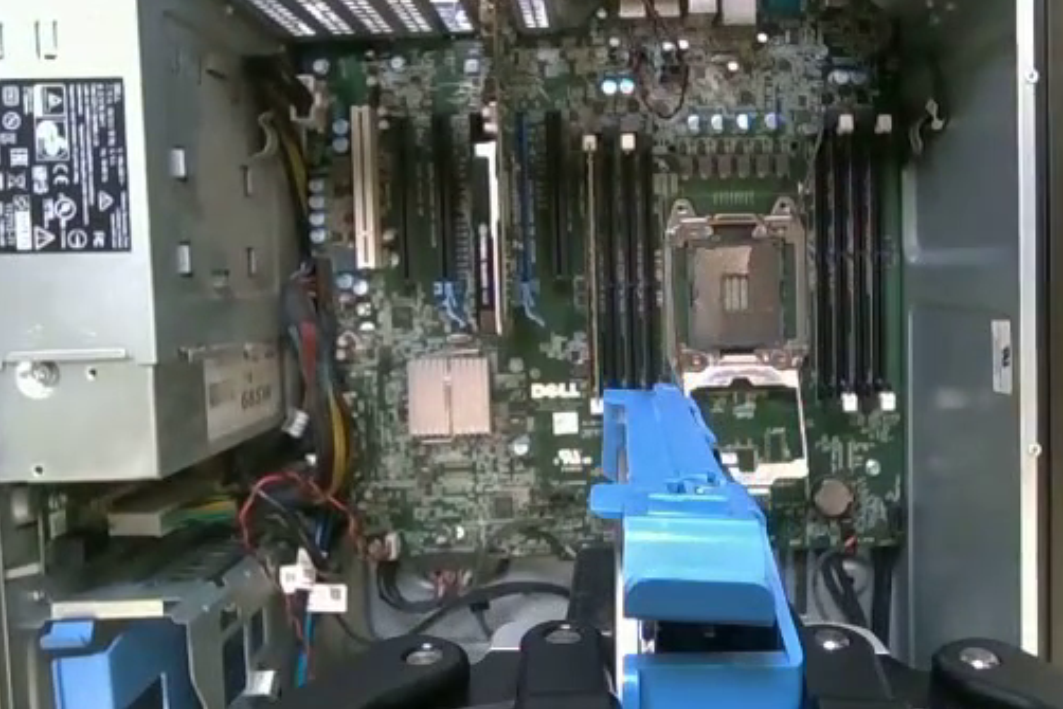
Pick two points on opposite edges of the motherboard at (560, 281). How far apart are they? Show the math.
Physical size ≈ 30.7 cm
Edges: (335, 296), (897, 261)
Size in pixels = sqrt((897 - 335)^2 + (296 - 261)^2) = 563 px
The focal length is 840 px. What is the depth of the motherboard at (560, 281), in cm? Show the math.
Depth = focal length * physical size / size in pixels = 840 * 30.7 / 563 = 45.8 cm
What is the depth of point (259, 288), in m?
0.41
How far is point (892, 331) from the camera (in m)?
0.46
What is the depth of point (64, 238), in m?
0.31
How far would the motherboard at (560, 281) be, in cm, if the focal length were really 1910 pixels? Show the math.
Depth = focal length * physical size / size in pixels = 1910 * 30.7 / 563 = 104.2 cm
